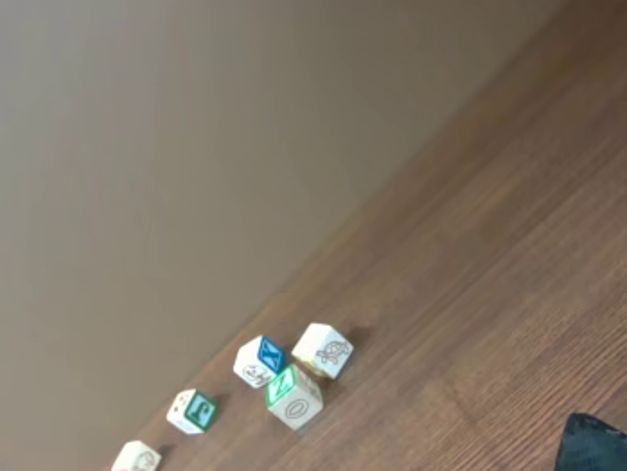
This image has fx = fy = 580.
Is the spot at pixel (x=478, y=123) further away from the camera than the spot at pixel (x=536, y=284)? (yes/no)
Answer: Yes
Which is the more faraway one, the spot at pixel (x=26, y=121) or the spot at pixel (x=313, y=200)?
Answer: spot at pixel (x=313, y=200)
Depth to the spot at pixel (x=626, y=202), please. I need it in cm. Number only.
Answer: 36.7
Between the spot at pixel (x=536, y=284) and the spot at pixel (x=626, y=202), how far is it? I need it in cm. Number only.
Answer: 7.3
Tell me how far into the scene the spot at pixel (x=302, y=367) sits, measured from the camera. I need it in cm. Number only.
Answer: 50.1
